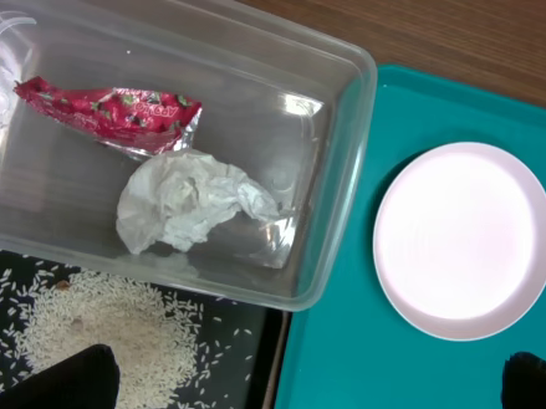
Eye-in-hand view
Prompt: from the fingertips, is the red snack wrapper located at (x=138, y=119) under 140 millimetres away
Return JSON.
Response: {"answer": false}

